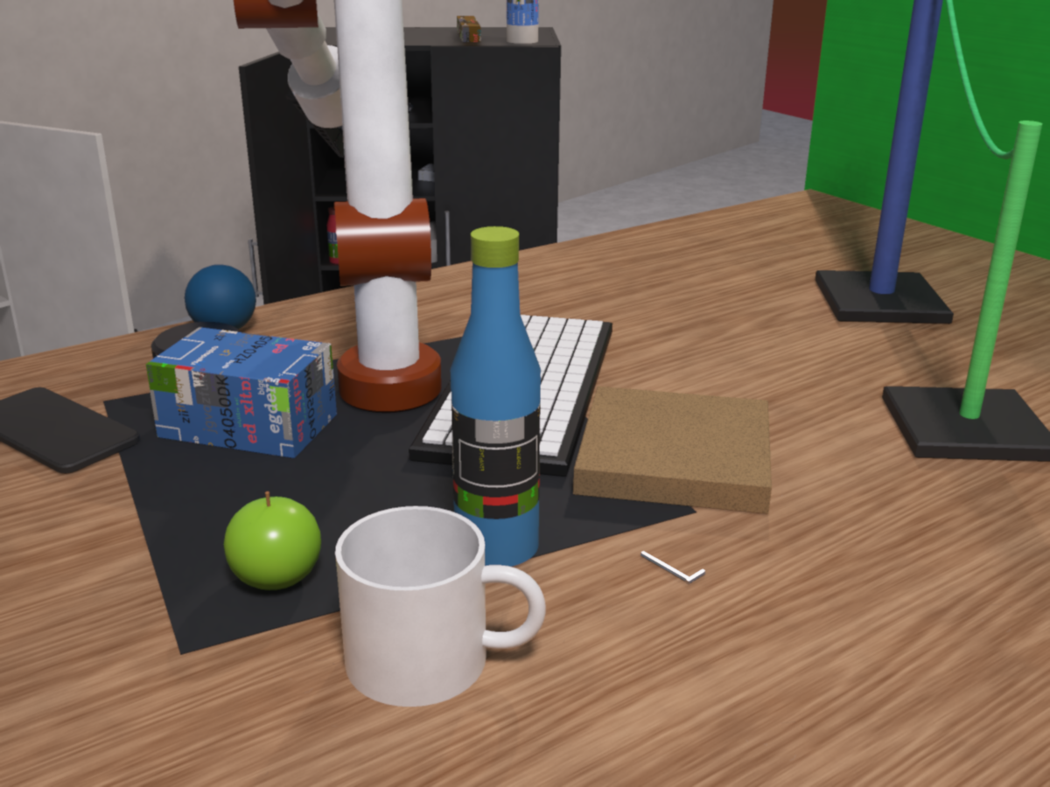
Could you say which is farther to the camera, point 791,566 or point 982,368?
point 982,368

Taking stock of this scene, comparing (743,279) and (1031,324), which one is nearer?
(1031,324)

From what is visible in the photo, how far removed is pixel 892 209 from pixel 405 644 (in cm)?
79.2

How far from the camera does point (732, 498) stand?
81.3 cm

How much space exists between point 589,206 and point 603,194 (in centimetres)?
20.2

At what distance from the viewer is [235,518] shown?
709mm

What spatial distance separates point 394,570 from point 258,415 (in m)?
0.254

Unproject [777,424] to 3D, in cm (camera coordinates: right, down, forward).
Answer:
(22.1, 2.7, 94.7)

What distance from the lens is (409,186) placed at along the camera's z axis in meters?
0.916

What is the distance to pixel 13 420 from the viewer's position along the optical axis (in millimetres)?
926

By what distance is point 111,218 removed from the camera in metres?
1.901

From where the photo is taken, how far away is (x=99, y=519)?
0.803 metres

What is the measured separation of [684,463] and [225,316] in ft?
1.675

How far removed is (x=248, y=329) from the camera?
1134mm

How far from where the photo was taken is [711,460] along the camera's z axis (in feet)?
2.750

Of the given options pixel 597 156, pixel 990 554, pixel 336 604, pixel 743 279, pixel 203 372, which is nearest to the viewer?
pixel 336 604

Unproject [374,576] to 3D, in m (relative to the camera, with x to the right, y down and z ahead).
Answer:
(-0.094, 0.114, 0.675)
